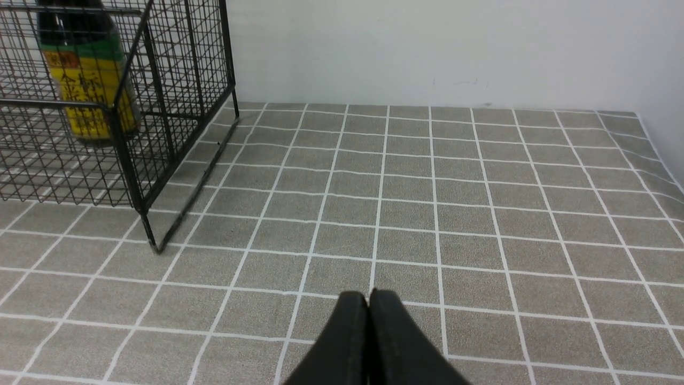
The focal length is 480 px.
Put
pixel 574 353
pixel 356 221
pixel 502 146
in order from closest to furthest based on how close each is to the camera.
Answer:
pixel 574 353 < pixel 356 221 < pixel 502 146

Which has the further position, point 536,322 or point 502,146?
point 502,146

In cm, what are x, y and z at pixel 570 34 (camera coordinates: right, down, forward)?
(23.9, -18.3, 53.3)

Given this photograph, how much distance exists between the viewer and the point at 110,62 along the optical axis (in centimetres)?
40.9

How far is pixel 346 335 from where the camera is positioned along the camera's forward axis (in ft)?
0.300

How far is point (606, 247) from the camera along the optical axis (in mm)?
392

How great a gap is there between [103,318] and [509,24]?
47.8 cm

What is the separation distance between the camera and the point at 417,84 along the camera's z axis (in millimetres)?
577

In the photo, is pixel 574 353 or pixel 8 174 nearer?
pixel 574 353

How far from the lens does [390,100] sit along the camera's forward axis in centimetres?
58.9

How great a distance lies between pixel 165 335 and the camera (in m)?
0.316

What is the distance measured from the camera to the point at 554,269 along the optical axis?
369 millimetres

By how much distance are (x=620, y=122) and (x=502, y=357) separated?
385mm

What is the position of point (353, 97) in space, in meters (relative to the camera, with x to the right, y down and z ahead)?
(0.002, -0.126, 0.589)

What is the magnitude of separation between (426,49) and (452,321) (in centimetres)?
33.6

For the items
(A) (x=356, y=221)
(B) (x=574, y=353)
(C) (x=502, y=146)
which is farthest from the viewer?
(C) (x=502, y=146)

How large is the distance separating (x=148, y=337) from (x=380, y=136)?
0.317m

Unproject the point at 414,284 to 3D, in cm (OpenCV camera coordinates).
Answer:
(4.6, 6.1, 35.5)

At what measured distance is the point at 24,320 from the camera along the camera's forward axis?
1.075 ft

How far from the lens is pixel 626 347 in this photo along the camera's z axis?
31.3 centimetres

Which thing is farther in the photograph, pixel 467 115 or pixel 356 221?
pixel 467 115

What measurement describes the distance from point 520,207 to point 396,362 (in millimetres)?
380

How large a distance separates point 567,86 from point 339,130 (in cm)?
27.4
